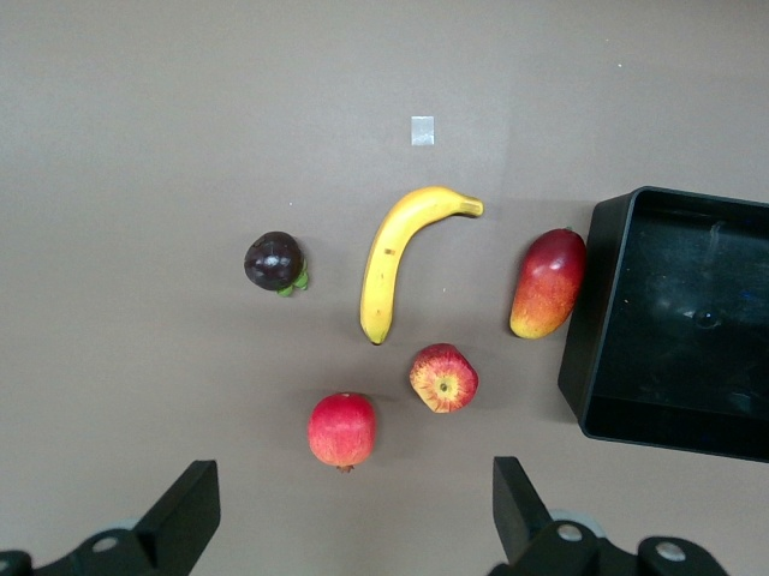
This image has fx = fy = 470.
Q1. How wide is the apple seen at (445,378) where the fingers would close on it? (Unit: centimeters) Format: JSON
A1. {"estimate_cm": 7.4}

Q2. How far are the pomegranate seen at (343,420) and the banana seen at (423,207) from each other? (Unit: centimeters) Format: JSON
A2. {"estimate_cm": 23.5}

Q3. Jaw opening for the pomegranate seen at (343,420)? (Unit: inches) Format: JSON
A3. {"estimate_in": 2.8}

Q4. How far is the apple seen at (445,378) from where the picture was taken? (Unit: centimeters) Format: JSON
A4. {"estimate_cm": 47.8}

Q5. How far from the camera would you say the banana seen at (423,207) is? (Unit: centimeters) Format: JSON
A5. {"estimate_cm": 47.2}

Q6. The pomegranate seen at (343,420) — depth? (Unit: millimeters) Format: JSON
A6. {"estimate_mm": 484}

